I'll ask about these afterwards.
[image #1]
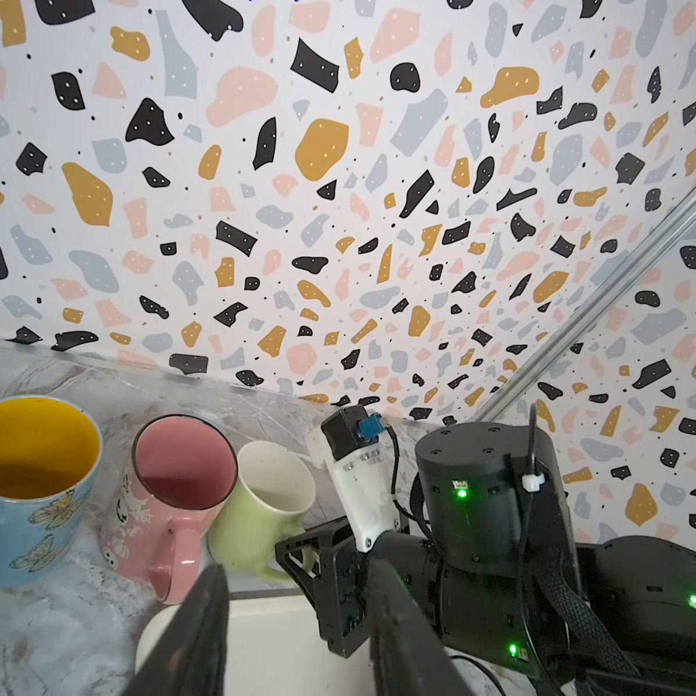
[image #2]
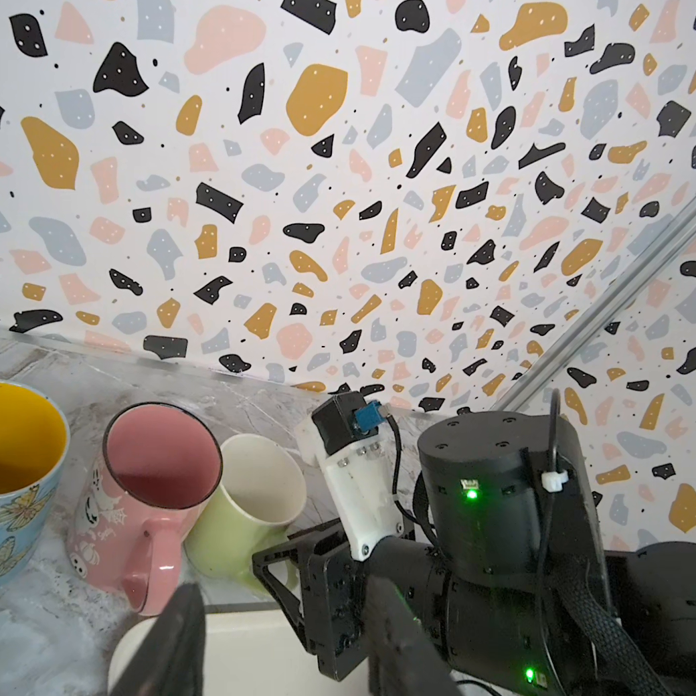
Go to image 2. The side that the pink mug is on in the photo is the left.
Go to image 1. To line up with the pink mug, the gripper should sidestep left.
